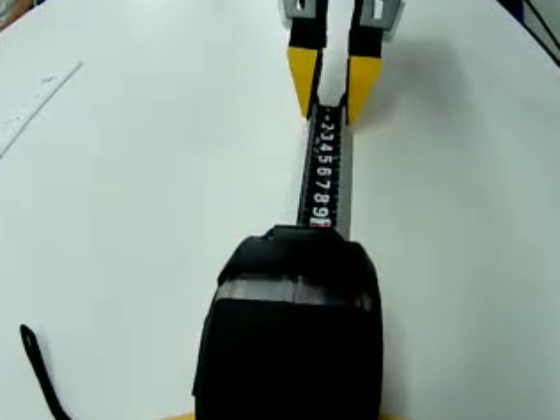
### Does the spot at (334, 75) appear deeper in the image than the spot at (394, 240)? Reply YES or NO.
YES

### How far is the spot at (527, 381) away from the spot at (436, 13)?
47.4 cm or so.

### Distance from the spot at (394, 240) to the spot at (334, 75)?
Somewhere around 18.6 cm.

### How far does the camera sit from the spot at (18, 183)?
Close to 27.7 cm.

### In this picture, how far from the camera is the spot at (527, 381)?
13.7 cm.

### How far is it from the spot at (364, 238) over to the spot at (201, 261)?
Close to 9.0 cm.

